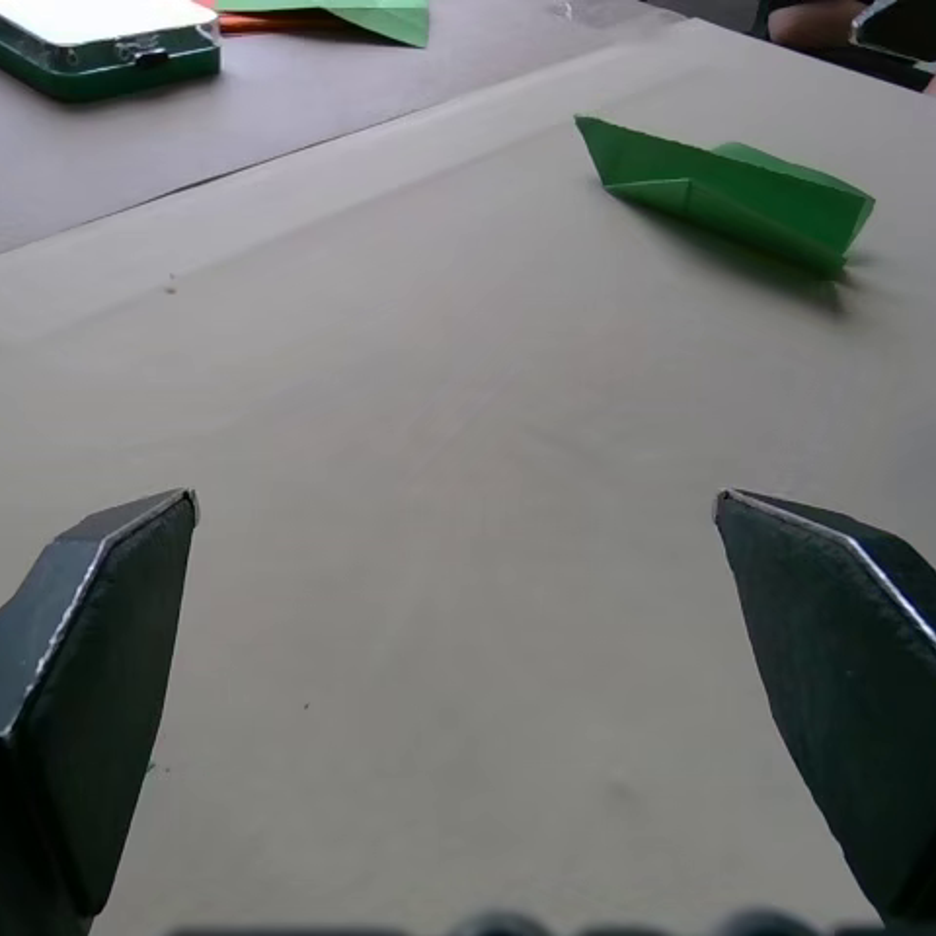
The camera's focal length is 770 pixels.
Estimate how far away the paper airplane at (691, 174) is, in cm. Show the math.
True size ~ 13.6 cm
Edge pixels: (577, 130), (856, 237)
Size in pixels = sqrt((856 - 577)**2 + (237 - 130)**2) = 299 px
Depth = focal length * true size / size in pixels = 770 * 13.6 / 299 = 35.0 cm
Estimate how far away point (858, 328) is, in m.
0.309
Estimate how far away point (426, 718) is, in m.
0.169
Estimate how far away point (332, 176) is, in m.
0.349
